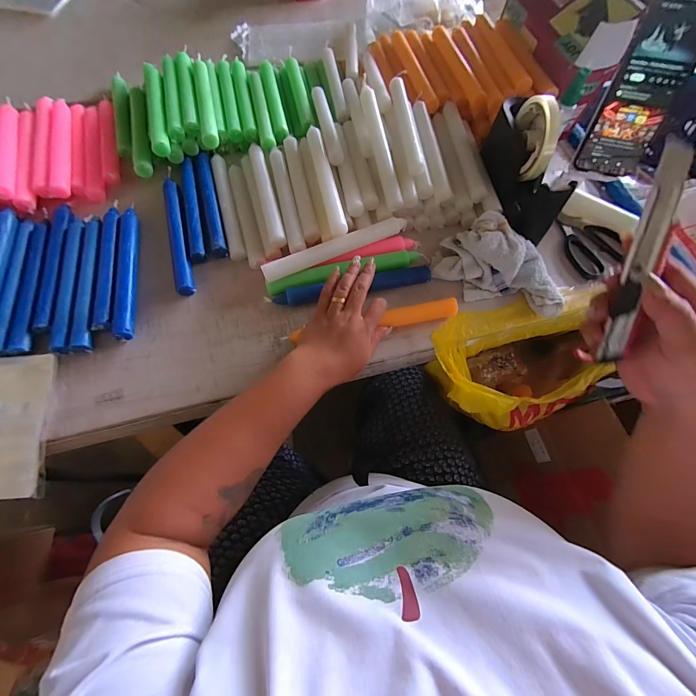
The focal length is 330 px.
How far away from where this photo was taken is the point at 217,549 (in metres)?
0.444

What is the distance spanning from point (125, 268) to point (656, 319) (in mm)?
554

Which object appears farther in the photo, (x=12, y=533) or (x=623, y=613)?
(x=12, y=533)

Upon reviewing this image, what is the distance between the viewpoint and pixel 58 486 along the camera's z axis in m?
1.032

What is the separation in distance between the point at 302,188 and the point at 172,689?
50.2cm

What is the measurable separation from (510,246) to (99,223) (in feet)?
1.808

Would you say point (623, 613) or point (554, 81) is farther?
point (554, 81)

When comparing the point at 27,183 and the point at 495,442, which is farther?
the point at 495,442

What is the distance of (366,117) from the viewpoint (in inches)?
18.19

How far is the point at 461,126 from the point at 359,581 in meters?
0.583

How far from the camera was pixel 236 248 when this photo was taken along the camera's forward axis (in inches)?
17.45

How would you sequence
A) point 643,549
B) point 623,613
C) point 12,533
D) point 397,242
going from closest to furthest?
1. point 623,613
2. point 643,549
3. point 397,242
4. point 12,533

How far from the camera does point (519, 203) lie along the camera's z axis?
0.446 metres

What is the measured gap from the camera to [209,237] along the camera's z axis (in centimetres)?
44.6

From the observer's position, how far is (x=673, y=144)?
0.747 metres

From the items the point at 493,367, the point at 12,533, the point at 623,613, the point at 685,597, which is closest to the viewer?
the point at 623,613

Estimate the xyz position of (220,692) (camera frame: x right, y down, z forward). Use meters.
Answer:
(-0.064, 0.174, 0.165)

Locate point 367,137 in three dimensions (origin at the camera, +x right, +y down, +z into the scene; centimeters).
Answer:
(2.8, -29.9, 46.3)

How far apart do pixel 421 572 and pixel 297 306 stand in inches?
12.42

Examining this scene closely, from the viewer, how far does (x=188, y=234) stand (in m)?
0.448

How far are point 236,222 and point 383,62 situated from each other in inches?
17.26

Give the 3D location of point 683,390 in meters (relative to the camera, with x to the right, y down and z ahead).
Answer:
(0.245, 0.031, 0.239)

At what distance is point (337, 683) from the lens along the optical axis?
6.53 inches
